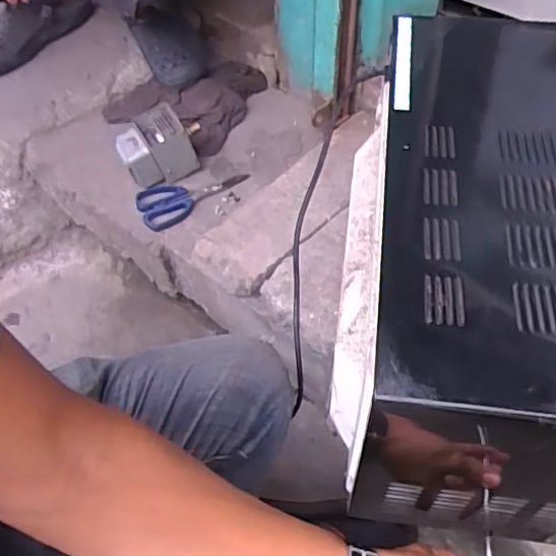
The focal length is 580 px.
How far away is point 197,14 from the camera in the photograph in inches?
41.93

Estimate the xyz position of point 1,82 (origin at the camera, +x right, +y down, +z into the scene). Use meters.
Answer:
(-0.505, -0.357, 1.076)

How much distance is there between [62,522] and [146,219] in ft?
1.795

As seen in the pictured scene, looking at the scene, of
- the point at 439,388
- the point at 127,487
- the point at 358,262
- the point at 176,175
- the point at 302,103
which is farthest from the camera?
the point at 302,103

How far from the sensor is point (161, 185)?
0.901 metres

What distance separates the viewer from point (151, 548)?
394mm

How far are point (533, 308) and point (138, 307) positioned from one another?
70.0 centimetres

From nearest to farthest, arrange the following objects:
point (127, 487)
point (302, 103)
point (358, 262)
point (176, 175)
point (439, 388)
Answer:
point (439, 388), point (127, 487), point (358, 262), point (176, 175), point (302, 103)

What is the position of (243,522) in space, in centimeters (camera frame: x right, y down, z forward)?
(-2.5, 18.0, 42.6)

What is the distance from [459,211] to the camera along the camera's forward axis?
1.453 ft

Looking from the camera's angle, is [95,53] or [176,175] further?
[95,53]

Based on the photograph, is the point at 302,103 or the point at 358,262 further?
the point at 302,103

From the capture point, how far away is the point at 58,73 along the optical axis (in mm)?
1071

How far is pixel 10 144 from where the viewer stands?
1015 mm

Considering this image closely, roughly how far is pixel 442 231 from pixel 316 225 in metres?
0.378

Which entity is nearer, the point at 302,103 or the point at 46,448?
the point at 46,448

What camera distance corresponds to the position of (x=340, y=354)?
17.29 inches

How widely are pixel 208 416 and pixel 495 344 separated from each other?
313 mm

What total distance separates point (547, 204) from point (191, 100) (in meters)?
0.718

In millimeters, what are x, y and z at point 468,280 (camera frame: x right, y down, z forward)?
(130, 1, 399)

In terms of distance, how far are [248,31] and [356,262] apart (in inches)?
28.66

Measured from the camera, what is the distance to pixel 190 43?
1.026 meters

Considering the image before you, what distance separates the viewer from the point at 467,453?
19.92 inches
